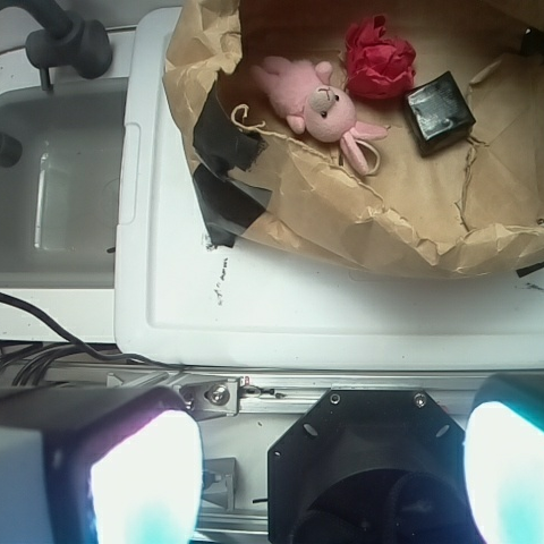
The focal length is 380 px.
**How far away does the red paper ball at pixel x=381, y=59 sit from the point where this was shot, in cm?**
25.5cm

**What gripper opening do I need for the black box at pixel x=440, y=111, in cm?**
4.4cm

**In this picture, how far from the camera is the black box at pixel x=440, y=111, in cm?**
27.0cm

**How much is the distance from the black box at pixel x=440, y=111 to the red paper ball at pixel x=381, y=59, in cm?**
5.7cm

